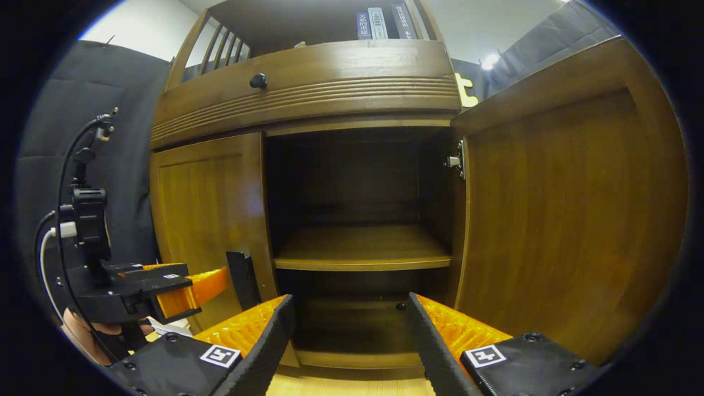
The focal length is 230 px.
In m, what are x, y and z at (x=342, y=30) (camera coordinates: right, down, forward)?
(-0.032, -0.649, 0.580)

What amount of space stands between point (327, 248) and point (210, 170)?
0.815 ft

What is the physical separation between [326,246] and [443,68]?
38.6cm

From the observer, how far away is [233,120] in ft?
0.953

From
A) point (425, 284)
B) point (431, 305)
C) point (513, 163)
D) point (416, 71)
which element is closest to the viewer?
point (431, 305)

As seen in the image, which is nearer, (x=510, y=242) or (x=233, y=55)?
(x=510, y=242)

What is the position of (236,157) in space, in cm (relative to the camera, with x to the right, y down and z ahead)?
(-16.6, -6.8, 29.4)

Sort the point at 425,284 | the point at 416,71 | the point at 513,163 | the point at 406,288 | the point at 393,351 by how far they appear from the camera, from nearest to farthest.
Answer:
the point at 513,163, the point at 416,71, the point at 393,351, the point at 425,284, the point at 406,288

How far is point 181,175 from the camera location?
30.7 cm

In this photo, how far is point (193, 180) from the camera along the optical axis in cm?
30.5

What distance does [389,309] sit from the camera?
58.8 cm

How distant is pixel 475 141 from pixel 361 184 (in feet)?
1.476

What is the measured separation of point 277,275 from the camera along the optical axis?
0.323 meters

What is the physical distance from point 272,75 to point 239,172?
0.173 meters

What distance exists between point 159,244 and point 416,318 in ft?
1.589

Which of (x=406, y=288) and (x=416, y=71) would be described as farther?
(x=406, y=288)

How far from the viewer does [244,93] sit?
286 mm

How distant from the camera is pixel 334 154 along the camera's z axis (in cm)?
65.6

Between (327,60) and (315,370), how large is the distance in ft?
2.461

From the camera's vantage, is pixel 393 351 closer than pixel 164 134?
No

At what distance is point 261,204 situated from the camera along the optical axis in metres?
0.299

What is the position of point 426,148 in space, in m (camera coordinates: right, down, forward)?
(0.170, -0.130, 0.494)

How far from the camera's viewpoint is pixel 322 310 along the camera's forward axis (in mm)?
603
